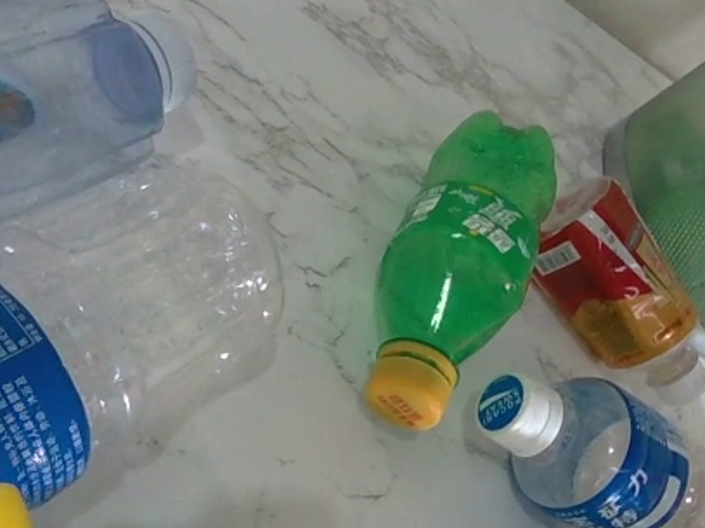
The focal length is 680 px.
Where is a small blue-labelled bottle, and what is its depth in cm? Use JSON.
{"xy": [600, 480], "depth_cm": 26.8}
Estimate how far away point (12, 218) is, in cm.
16.8
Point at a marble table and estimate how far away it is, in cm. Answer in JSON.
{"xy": [383, 21], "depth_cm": 37.9}
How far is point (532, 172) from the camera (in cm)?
30.1
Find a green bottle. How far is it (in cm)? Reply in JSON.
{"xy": [468, 264], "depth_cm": 26.0}
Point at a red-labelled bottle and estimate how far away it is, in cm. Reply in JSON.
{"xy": [607, 283], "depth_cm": 34.7}
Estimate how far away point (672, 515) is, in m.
0.29
